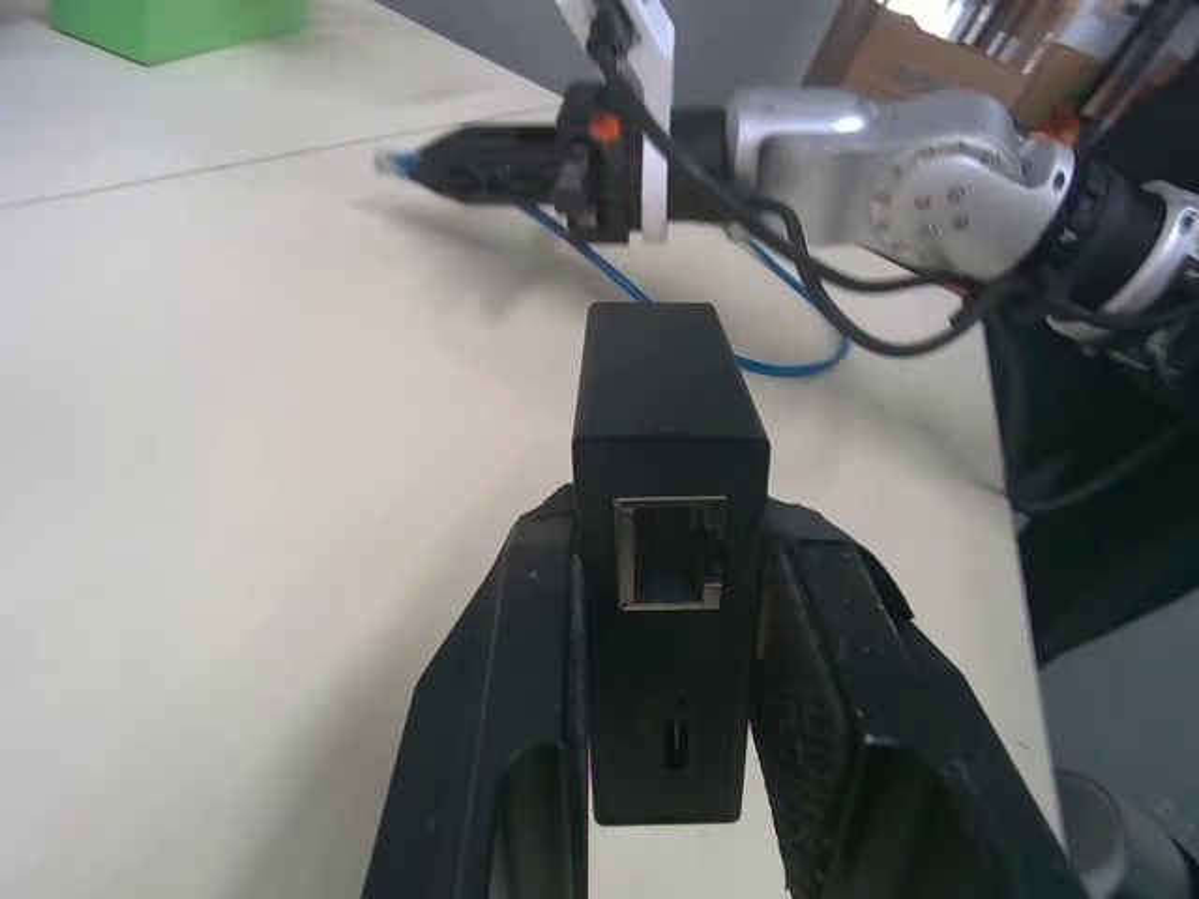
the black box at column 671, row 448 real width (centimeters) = 2
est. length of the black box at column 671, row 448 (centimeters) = 7
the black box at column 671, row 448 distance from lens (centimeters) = 7
